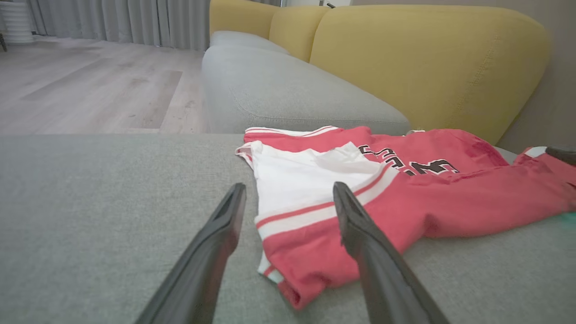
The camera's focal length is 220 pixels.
The direct distance between the yellow backrest at <427, 59> and the garment at <449, 202> works out to 66.1cm.
The yellow backrest at <427, 59> is more remote from the camera than pixel <237, 92> by 8.6cm.
Comparing how far pixel <512, 175> and the garment at <449, 202> are from the camera, the farther is pixel <512, 175>.
Of pixel <281, 46> and pixel <429, 162>, the one nearer the lens is pixel <429, 162>.
The vector from pixel <281, 46> to pixel <118, 227> has a length of 212.1cm.
